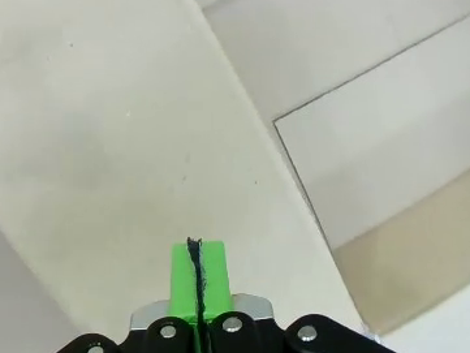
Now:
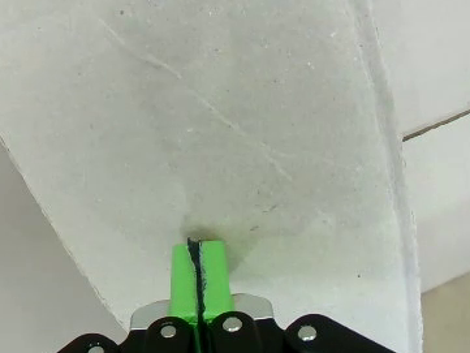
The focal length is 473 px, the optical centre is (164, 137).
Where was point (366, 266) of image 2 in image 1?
[243, 162]
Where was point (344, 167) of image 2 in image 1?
[208, 99]
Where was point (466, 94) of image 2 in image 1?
[350, 65]
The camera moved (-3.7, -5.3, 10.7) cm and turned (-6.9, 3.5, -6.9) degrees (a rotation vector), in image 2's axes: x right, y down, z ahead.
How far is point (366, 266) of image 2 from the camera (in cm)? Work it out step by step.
In image 1: (243, 162)
Lens distortion: too large to triangulate
Depth ≈ 13.4 cm
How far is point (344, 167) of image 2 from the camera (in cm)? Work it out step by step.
In image 1: (208, 99)
Lens distortion: too large to triangulate
Depth ≈ 12.1 cm
